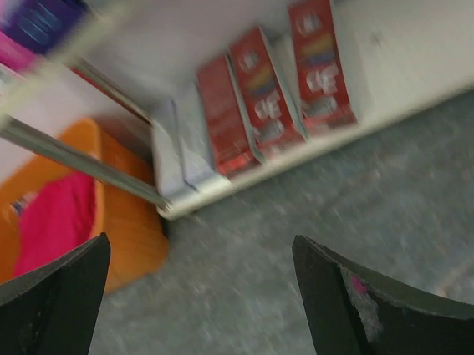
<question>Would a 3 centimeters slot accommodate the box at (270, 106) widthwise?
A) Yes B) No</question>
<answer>B</answer>
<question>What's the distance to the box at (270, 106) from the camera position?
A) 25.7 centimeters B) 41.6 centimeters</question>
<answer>B</answer>
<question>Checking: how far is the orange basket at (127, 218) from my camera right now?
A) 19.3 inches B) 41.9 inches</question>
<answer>A</answer>
